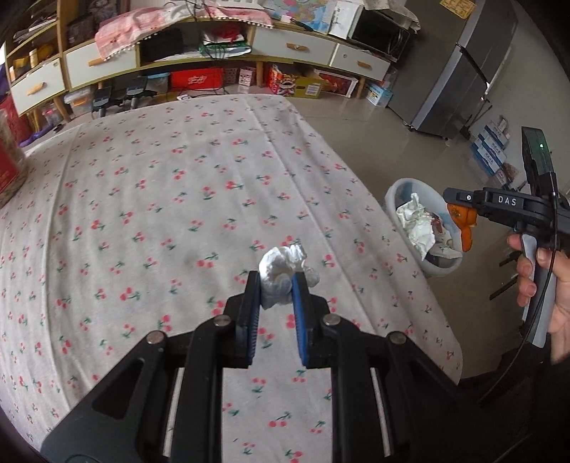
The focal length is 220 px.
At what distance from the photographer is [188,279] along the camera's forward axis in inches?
6.64

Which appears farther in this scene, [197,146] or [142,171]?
[197,146]

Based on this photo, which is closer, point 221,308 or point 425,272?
point 221,308

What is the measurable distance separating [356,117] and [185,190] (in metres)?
1.209

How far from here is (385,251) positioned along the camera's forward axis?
23.3 cm

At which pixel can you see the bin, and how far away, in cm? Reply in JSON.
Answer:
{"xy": [399, 188], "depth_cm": 33.5}

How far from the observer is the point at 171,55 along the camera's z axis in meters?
0.719

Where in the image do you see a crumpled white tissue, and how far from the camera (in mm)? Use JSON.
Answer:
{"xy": [281, 267], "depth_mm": 118}

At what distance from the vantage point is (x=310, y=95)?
3.546ft

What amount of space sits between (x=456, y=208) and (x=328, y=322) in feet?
0.761

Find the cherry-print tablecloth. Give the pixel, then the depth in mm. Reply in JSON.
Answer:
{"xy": [160, 213], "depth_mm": 194}

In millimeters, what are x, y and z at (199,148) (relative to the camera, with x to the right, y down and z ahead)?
(-94, -94, 250)

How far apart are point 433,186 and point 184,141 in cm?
118.8

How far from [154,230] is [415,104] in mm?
1690

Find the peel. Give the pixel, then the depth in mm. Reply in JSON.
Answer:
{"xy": [463, 220], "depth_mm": 185}

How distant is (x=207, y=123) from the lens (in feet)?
0.917

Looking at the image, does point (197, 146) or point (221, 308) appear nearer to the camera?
point (221, 308)

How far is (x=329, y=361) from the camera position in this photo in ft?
0.198

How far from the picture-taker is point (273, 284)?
0.367ft

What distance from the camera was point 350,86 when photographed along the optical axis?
1199 millimetres

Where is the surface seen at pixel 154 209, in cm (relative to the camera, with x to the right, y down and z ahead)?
(-12.1, -1.4, 19.5)

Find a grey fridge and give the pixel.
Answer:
[463, 78]
